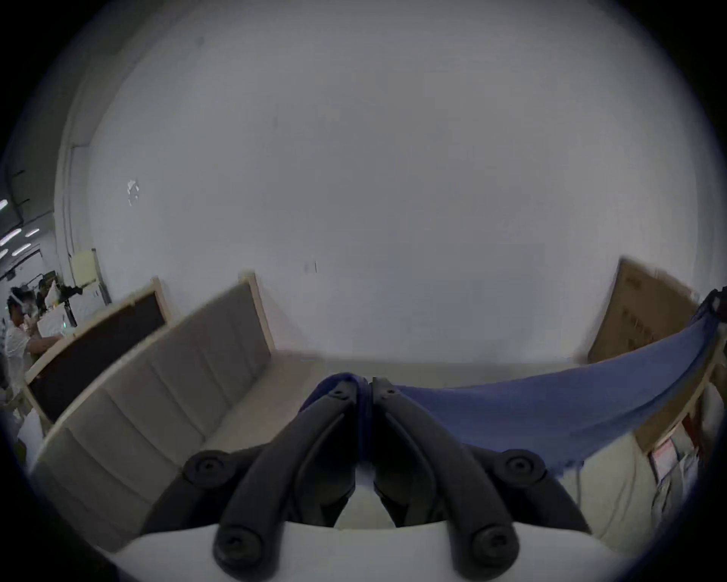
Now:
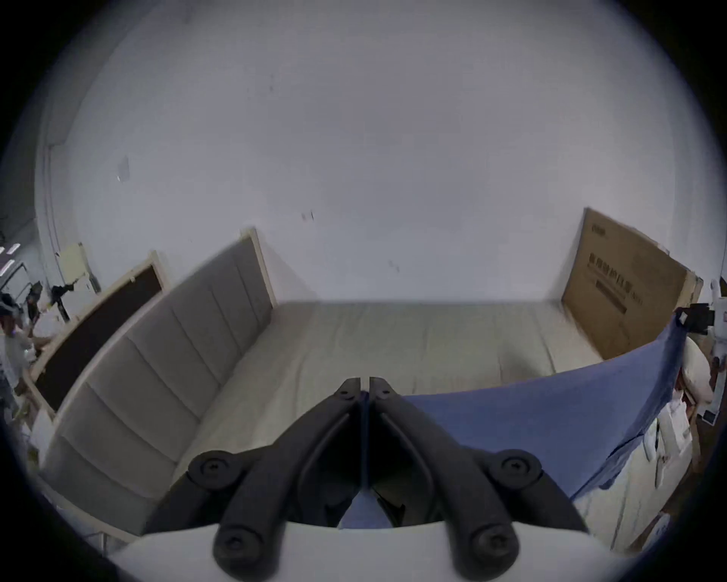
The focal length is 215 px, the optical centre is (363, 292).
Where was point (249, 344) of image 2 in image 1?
[240, 398]
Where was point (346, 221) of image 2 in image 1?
[352, 274]
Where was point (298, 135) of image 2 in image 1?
[300, 169]
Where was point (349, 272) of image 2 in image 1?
[354, 329]
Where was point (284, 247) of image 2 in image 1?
[284, 295]
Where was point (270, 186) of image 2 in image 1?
[269, 227]
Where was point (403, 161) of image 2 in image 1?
[420, 204]
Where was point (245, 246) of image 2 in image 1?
[245, 290]
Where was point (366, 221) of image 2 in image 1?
[375, 275]
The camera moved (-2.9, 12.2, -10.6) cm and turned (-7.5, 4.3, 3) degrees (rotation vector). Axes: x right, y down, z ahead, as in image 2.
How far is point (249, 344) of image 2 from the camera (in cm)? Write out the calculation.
Match in image 1: (240, 398)
Lens distortion: too large to triangulate
Depth ≈ 76.7 cm
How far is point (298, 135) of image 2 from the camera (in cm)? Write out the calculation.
Match in image 1: (300, 169)
Lens distortion: too large to triangulate
Depth ≈ 63.3 cm
